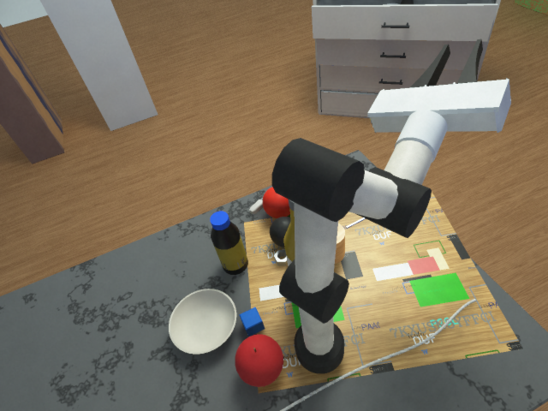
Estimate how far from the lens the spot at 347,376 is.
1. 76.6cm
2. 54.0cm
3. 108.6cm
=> 2
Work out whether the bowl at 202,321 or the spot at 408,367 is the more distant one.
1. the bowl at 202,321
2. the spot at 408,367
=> 1
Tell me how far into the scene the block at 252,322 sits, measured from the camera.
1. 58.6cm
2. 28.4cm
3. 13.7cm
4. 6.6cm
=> 1
